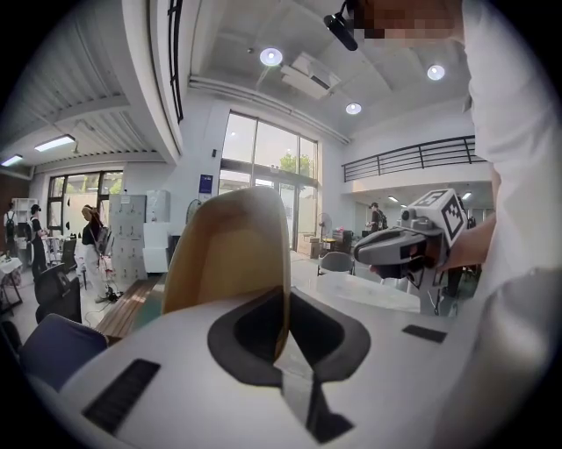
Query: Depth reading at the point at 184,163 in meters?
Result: 2.58
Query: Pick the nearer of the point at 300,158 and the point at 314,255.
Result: point at 314,255
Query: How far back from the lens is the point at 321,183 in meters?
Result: 4.78
